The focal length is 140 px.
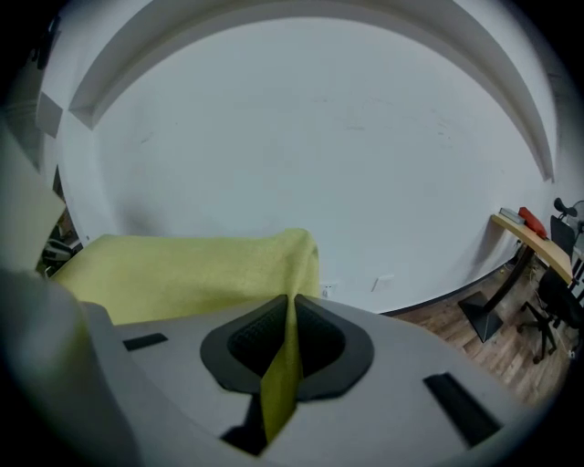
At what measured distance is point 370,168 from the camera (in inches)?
13.09

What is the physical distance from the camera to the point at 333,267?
504 millimetres

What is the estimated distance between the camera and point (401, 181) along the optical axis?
341 mm

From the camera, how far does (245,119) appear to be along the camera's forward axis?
285 millimetres

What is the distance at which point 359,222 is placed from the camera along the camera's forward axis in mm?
414

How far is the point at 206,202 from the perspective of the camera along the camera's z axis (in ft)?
1.31

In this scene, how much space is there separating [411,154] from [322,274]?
51.0 cm

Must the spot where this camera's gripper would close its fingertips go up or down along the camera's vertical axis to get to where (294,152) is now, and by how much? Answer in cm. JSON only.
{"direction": "up", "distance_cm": 25.5}

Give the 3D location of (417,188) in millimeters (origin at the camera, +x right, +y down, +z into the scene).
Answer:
(402, -139, 345)

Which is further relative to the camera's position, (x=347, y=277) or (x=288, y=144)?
(x=347, y=277)

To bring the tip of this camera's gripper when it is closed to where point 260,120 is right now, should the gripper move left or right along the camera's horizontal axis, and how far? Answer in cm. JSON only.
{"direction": "left", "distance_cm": 7.5}

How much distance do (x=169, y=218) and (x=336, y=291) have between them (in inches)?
29.95

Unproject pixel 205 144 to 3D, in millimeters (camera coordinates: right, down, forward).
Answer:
(-246, -245, 312)

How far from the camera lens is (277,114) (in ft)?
0.92

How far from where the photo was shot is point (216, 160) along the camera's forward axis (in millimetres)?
336

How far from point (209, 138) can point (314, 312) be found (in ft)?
1.49

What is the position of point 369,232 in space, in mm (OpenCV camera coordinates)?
(256, 2, 430)

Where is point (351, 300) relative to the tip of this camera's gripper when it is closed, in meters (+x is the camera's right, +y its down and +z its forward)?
(0.296, 0.288, 0.501)

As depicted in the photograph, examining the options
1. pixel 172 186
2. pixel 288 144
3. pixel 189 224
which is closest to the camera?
pixel 288 144

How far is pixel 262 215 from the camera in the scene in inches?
16.33

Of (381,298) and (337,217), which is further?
(381,298)

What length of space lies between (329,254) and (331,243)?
0.138 feet

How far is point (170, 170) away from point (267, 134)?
1.137ft

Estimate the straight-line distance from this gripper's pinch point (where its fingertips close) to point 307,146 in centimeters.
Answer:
34.4

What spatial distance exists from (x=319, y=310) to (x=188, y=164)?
19.50 inches

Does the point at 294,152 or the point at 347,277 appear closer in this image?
the point at 294,152

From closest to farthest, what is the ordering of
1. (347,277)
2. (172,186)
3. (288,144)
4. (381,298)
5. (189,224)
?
(288,144), (172,186), (189,224), (347,277), (381,298)
